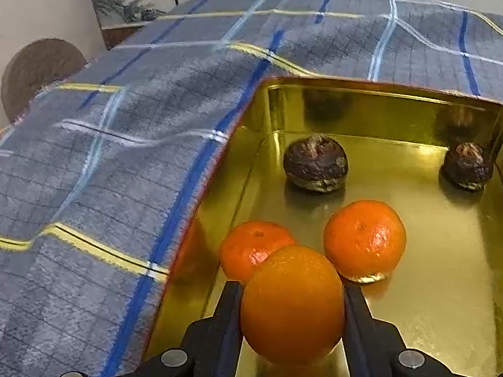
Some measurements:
- Using pixel coordinates with the origin at the top-left corner, does the round grey stone disc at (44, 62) have a larger x value than the orange at (293, 302)?
- no
- To bring the round grey stone disc toward the orange at (293, 302), should the gripper drag it rightward in the image?
- yes
- If you slide a sheet of paper down over the printed photo from its top edge, which of the round grey stone disc or the orange at (293, 302) gets hidden first?
- the round grey stone disc
- To get the orange at (293, 302) sharp after focusing on the round grey stone disc, would the focus have to move farther out?
- no
